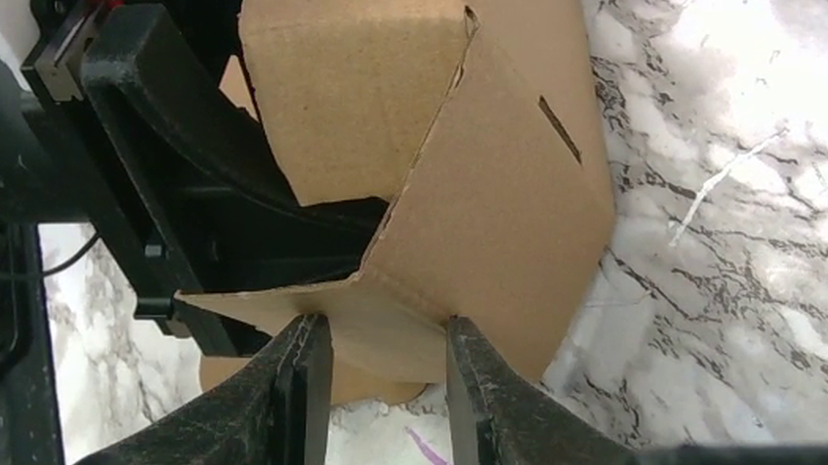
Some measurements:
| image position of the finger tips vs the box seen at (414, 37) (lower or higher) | lower |
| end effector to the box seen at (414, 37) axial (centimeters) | 3 |
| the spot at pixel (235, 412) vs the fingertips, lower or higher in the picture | lower |
